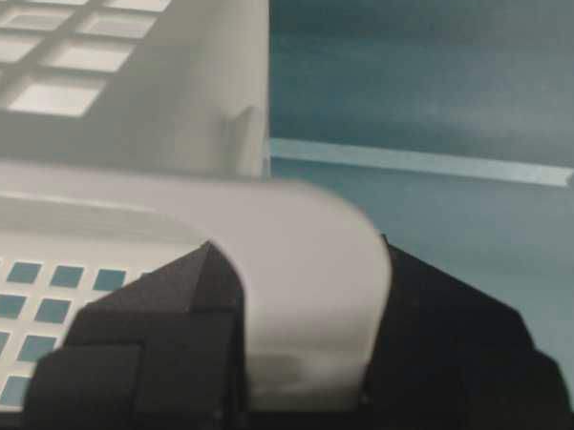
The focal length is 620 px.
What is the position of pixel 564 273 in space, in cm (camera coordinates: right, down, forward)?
(18.4, 3.9, 41.3)

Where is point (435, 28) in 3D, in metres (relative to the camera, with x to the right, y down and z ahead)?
(0.076, -0.096, 0.321)

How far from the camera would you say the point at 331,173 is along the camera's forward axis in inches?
14.51

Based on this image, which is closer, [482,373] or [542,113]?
[482,373]

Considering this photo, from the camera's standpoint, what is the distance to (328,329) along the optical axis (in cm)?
8.7

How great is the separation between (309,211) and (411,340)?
28mm

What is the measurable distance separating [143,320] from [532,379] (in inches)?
2.20

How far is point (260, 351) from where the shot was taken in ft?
0.294

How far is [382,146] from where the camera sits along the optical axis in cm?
35.9

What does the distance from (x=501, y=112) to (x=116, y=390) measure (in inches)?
12.33

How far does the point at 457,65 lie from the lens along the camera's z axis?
33.3 centimetres

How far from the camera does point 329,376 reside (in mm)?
90

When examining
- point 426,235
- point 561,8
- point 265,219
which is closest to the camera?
point 265,219

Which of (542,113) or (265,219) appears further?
(542,113)

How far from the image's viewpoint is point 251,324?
0.088 m

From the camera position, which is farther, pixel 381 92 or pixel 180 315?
pixel 381 92

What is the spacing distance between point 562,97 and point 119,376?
32.5 centimetres

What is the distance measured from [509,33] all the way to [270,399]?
286 millimetres

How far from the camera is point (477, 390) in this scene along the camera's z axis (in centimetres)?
8.4

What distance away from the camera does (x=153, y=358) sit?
86 millimetres

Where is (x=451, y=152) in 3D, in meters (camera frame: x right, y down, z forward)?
(0.095, -0.037, 0.362)

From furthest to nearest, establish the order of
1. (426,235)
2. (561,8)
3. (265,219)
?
1. (426,235)
2. (561,8)
3. (265,219)

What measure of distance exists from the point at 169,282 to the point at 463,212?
307 mm
